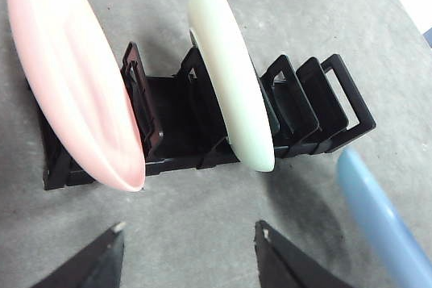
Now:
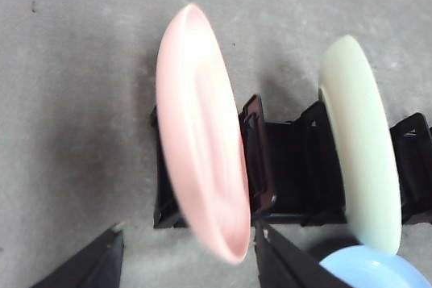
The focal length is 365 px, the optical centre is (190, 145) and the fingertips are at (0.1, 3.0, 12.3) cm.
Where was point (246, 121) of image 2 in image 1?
[127, 73]
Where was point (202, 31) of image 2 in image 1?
out of view
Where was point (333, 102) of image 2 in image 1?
[202, 39]
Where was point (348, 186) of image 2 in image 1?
[226, 117]
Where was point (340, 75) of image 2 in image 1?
[203, 11]
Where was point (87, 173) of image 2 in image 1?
out of view
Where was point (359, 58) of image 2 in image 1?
out of view
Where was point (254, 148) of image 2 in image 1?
[139, 99]
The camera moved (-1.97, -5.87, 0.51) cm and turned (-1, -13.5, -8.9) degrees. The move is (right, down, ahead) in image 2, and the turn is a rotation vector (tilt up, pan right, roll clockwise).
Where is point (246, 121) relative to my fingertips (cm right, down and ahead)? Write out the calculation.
Match in image 1: (127, 73)
Lens distortion: small
Corrected for the turn = (127, 73) rotated by (1, 13.5, 8.9) degrees = (226, 65)
Parallax in y = 65 - 121 = -56 px
Pixels from centre = 65 - 145 = -80 px
Depth = (focal length * move down - pixels from centre * move ahead) / parallax = (365 * (-5.87) - (-80) * 0.51) / (-56) = (-2142.55 - (-40.8)) / (-56) = -2101.75 / (-56) = 37.5 cm
Right of the camera = (x - centre x) * depth / focal length = (246 - 190) * 37.5 / 365 = 5.8 cm
Down from the camera = (y - centre y) * depth / focal length = (121 - 145) * 37.5 / 365 = -2.5 cm
From the fingertips = (right, down, depth) - fingertips = (5.8, -2.5, 37.5) - (0.1, 3.0, 12.3) = (5.7, -5.5, 25.2) cm
Between the fingers? no
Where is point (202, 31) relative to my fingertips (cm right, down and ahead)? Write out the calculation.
Match in image 1: out of view, so can't triangulate
Estimated depth ≈ 30.5 cm
Right of the camera = (x - centre x) * depth / focal length = (202 - 190) * 30.5 / 365 = 1.0 cm
Down from the camera = (y - centre y) * depth / focal length = (31 - 145) * 30.5 / 365 = -9.5 cm
From the fingertips = (right, down, depth) - fingertips = (1.0, -9.5, 30.5) - (0.1, 3.0, 12.3) = (0.9, -12.5, 18.2) cm
Between the fingers? no
